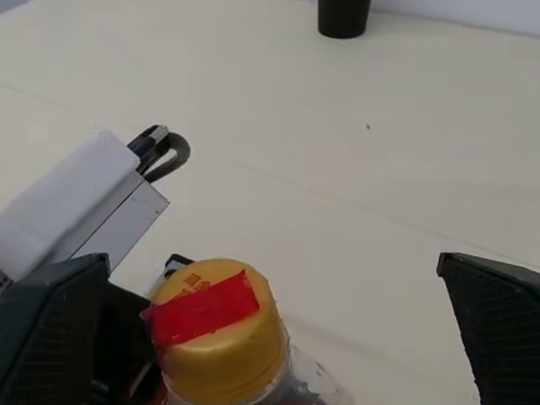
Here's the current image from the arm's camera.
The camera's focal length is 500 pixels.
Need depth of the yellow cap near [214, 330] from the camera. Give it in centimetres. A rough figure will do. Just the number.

10

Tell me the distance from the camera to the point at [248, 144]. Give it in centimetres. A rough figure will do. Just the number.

45

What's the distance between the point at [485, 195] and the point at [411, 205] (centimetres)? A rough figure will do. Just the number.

6

